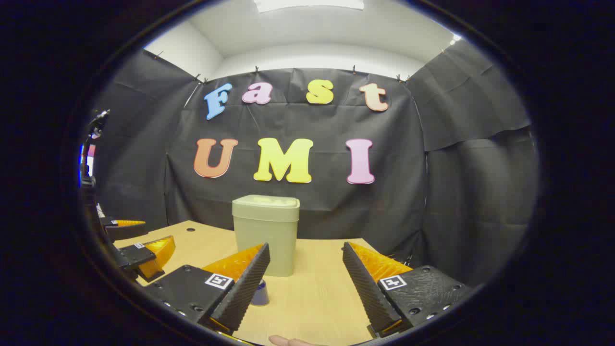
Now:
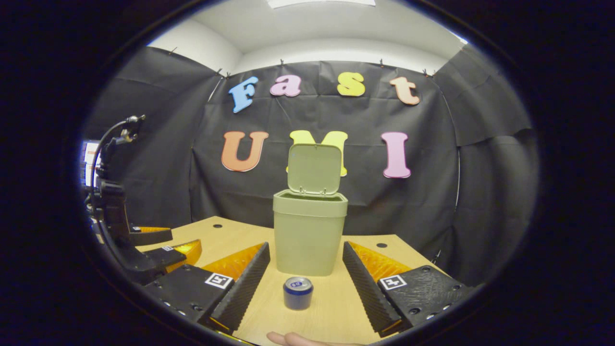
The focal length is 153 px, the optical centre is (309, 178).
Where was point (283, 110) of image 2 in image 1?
[253, 118]
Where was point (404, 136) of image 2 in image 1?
[369, 143]
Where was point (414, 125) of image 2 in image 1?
[381, 131]
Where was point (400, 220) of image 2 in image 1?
[365, 224]
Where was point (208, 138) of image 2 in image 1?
[182, 144]
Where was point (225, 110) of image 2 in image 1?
[199, 117]
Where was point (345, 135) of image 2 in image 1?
[310, 143]
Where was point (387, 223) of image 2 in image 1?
[353, 227]
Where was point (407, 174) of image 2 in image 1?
[371, 180]
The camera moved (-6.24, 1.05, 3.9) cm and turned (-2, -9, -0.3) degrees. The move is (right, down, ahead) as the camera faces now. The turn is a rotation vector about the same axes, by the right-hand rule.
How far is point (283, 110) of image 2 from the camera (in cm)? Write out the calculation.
Match in image 1: (253, 118)
Lens distortion: too large to triangulate
Depth by eye ≈ 92.4 cm
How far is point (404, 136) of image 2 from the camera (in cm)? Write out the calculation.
Match in image 1: (369, 143)
Lens distortion: too large to triangulate
Depth by eye ≈ 74.7 cm
